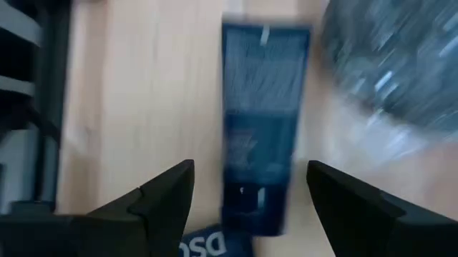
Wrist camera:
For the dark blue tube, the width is three centimetres.
